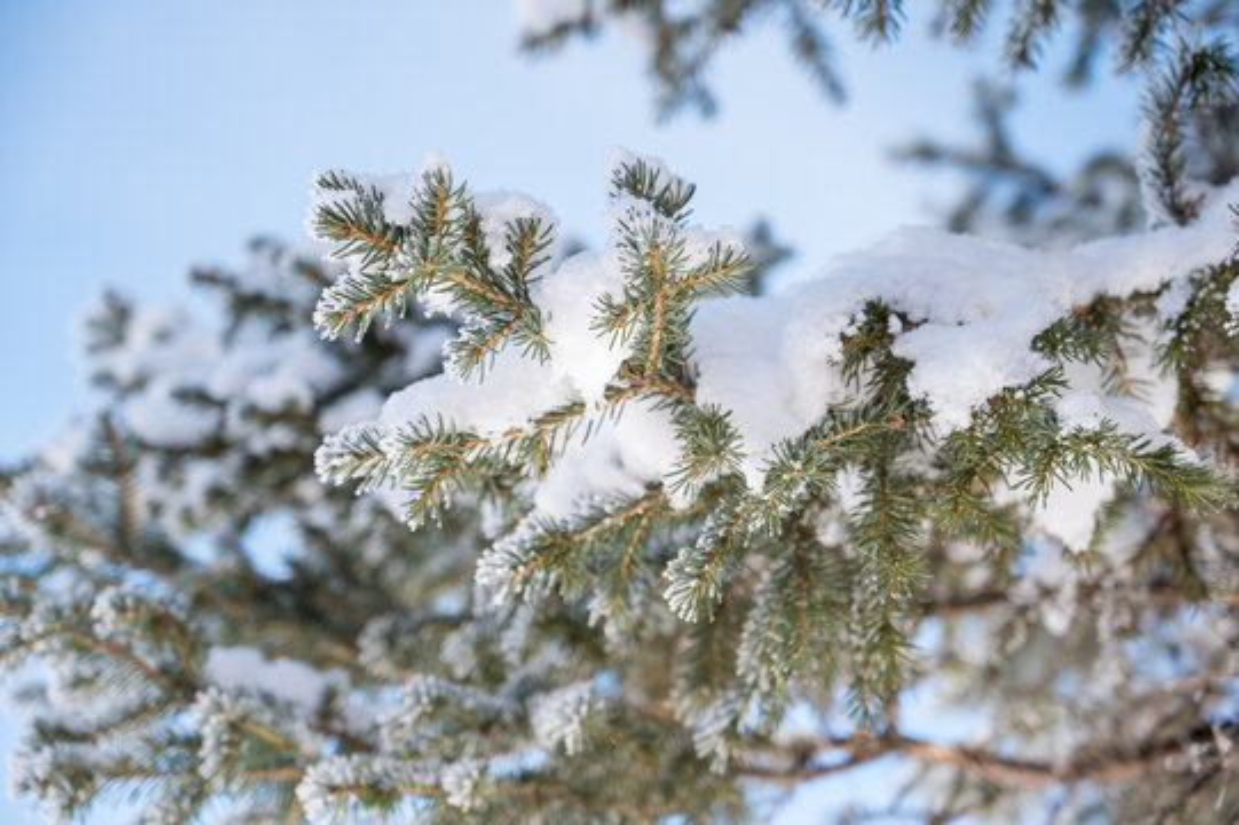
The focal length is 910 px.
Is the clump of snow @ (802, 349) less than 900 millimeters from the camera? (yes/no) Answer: Yes
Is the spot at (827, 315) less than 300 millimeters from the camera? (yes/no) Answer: No
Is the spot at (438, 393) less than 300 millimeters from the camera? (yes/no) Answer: No
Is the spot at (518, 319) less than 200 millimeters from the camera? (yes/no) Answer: No
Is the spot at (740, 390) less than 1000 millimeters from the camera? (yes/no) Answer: Yes
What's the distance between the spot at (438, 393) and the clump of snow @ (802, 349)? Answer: 19.8 centimeters
